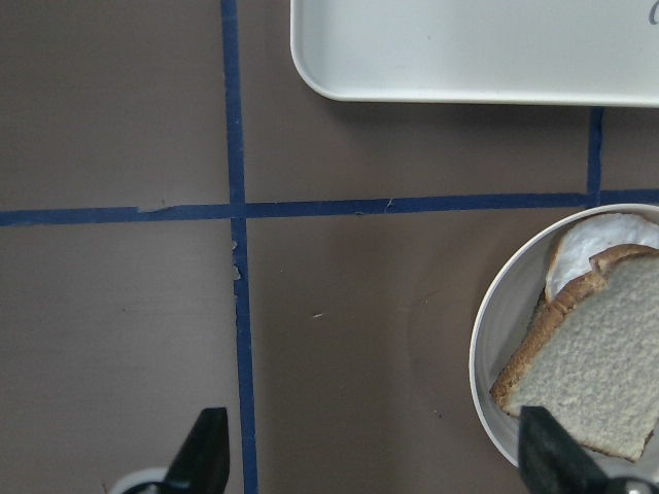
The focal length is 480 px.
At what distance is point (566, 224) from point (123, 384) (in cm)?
31.2

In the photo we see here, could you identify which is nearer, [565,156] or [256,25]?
[256,25]

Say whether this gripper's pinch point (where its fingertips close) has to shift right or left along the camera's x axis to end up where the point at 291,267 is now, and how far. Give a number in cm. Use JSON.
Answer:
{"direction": "left", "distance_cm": 4.0}

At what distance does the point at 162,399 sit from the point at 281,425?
0.084 metres

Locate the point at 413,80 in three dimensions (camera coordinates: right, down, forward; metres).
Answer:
(0.052, -0.107, 0.304)

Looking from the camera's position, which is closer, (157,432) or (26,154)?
(26,154)

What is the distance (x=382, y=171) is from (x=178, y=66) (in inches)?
5.68

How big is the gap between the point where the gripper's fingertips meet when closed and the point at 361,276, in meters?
0.168

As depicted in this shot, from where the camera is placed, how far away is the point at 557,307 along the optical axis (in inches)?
11.46

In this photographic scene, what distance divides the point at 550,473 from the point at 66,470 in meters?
0.334

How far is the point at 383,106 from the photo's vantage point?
30.8cm

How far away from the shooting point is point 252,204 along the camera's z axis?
313mm

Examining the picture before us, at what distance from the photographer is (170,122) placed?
0.993ft

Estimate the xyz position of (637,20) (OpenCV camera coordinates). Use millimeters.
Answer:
(197, -148, 307)

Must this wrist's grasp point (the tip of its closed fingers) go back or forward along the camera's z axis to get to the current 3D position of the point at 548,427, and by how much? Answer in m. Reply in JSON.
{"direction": "back", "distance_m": 0.031}

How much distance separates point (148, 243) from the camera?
313 mm

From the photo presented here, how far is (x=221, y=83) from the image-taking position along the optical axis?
0.987 ft

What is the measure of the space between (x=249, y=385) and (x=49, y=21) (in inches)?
10.40

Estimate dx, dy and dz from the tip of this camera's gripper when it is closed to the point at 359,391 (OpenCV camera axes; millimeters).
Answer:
(7, 43, 175)

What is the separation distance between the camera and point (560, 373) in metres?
0.302

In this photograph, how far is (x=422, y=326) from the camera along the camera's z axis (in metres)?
0.331

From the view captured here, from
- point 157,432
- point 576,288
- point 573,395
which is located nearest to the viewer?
point 576,288

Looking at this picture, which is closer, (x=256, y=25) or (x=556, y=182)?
(x=256, y=25)

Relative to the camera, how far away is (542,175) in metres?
0.320

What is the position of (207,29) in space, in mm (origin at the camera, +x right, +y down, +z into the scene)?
(-77, -136, 296)

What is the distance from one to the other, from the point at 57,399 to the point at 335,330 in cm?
19.5

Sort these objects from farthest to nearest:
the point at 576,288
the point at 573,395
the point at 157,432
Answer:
1. the point at 157,432
2. the point at 573,395
3. the point at 576,288
